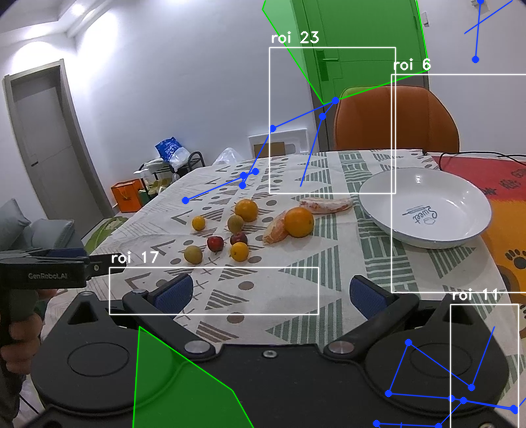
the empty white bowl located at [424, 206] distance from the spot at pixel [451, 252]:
0.11 metres
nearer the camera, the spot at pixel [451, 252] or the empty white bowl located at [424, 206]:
the spot at pixel [451, 252]
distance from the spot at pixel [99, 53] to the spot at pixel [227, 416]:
2.96 metres
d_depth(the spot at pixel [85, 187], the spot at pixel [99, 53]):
0.60 metres
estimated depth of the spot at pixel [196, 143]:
2.03 metres
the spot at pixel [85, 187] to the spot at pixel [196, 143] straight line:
1.56 metres
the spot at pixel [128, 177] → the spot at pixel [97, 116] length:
0.83 metres
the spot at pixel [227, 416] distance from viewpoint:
0.04 metres
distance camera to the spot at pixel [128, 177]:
2.39 metres
